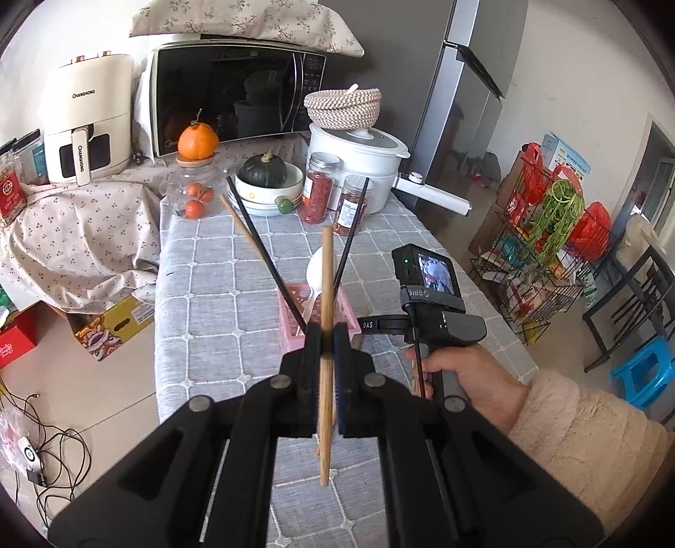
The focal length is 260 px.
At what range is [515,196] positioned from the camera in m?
0.578

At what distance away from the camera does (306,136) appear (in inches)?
30.49

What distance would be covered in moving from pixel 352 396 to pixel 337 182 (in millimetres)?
504

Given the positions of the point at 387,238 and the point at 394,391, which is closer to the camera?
the point at 394,391

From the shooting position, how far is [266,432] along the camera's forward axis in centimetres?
5.7

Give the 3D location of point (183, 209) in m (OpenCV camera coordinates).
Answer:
(-0.299, -0.117, 0.478)

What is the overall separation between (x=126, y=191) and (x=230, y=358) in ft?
1.413

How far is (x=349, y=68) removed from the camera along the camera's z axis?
27.03 inches

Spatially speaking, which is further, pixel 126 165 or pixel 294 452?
pixel 126 165

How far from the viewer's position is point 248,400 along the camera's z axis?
0.223 feet

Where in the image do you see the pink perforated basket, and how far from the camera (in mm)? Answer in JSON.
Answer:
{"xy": [290, 332], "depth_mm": 247}

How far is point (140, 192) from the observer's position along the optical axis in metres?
0.444

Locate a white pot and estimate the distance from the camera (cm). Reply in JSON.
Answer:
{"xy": [363, 156], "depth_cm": 49.0}

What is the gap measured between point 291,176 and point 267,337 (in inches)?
14.52

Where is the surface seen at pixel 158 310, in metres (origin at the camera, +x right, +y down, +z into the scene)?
(-0.261, 0.070, 0.341)

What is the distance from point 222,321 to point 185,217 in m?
0.275

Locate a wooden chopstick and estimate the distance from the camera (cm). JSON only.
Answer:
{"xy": [326, 295], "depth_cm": 13.2}

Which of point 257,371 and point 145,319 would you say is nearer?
point 257,371

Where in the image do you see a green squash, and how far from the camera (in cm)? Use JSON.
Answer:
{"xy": [264, 177], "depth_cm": 50.1}

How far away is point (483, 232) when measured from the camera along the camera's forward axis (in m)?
1.131

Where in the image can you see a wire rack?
(544, 253)

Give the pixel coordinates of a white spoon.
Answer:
[317, 269]

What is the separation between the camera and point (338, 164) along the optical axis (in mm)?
508
